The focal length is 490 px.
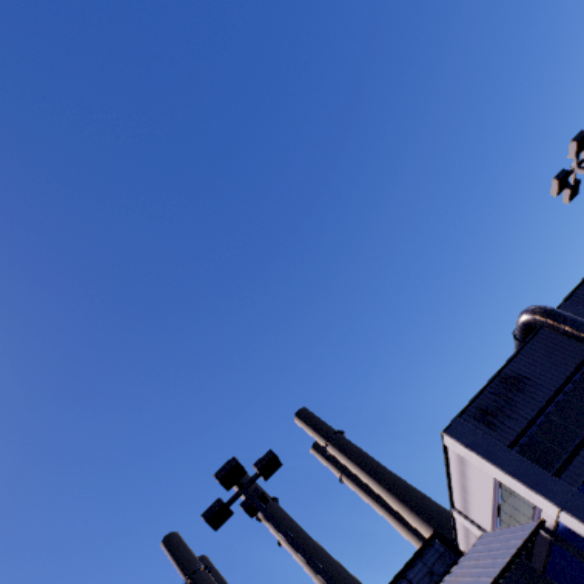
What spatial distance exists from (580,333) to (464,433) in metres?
6.53

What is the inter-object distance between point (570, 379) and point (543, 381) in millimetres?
1047

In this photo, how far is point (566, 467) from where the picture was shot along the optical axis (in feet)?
58.9

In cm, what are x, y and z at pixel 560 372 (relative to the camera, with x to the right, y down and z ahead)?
(1147, 361, 2096)

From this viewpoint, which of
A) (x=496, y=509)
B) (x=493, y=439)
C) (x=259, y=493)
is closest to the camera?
(x=259, y=493)

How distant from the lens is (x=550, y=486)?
57.1 ft

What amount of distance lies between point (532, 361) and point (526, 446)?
165 inches

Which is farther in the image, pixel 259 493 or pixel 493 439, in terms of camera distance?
pixel 493 439

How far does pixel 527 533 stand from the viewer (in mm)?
17869

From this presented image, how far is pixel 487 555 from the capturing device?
1980cm

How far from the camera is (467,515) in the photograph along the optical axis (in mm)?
24675

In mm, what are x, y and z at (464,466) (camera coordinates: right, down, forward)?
(7663, 7864, 21102)

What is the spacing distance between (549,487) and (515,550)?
2.72 m

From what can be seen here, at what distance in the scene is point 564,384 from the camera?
806 inches

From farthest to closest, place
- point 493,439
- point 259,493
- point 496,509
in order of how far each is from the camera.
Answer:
point 496,509 → point 493,439 → point 259,493

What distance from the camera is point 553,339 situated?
22.2m

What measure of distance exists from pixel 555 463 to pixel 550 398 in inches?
114

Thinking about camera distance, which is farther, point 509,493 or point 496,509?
point 496,509

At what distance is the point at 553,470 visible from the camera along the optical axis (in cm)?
1799

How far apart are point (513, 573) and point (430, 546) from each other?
542cm

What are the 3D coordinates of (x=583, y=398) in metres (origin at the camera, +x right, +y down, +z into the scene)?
(11.92, 4.52, 19.93)

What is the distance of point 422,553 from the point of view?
26253mm
